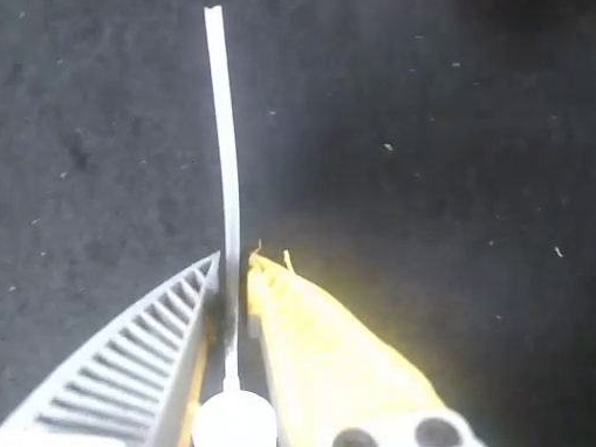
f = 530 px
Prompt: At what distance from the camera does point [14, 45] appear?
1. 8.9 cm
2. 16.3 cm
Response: 2. 16.3 cm

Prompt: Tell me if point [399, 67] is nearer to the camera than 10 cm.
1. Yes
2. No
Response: 2. No

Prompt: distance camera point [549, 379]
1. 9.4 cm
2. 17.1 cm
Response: 2. 17.1 cm

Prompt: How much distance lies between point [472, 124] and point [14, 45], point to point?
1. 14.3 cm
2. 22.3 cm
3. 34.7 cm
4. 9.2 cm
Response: 1. 14.3 cm

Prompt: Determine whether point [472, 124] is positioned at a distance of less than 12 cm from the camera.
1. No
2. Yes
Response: 1. No

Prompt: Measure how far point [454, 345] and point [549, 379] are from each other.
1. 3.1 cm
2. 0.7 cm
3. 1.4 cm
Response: 1. 3.1 cm

